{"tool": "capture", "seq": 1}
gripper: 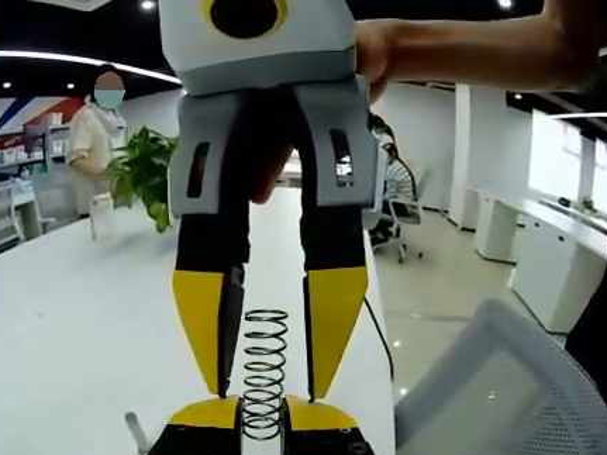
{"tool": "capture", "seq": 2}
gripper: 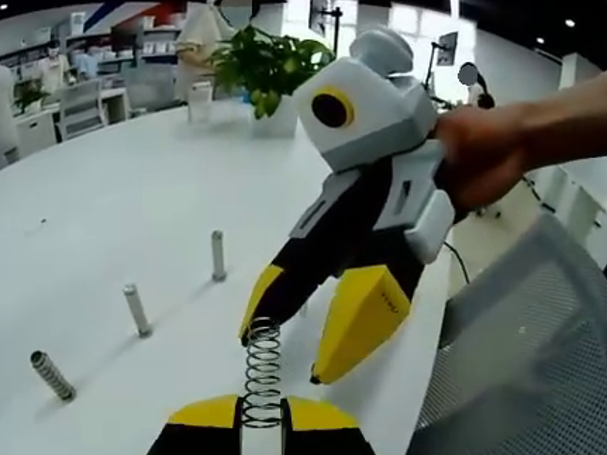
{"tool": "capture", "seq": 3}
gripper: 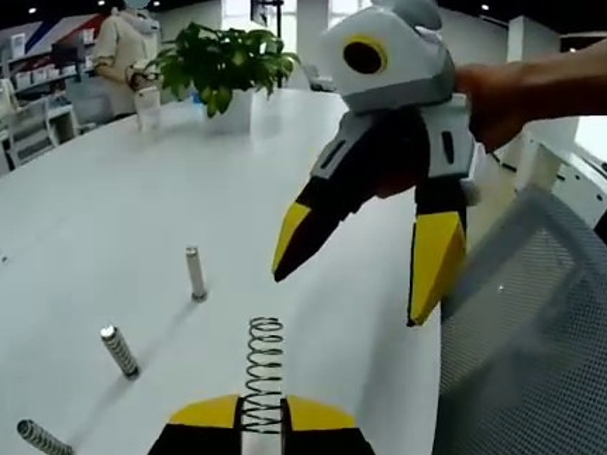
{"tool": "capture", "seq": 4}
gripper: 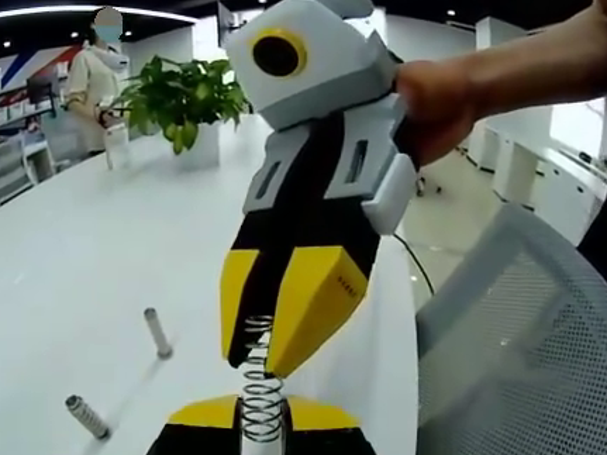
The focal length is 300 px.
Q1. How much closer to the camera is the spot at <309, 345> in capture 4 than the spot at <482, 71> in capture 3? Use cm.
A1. 8.2

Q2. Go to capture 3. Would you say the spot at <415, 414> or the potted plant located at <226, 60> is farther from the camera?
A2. potted plant located at <226, 60>

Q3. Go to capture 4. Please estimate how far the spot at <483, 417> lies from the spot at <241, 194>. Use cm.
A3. 56.1

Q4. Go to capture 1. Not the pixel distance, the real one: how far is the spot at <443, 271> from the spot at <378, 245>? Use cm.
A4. 75.1

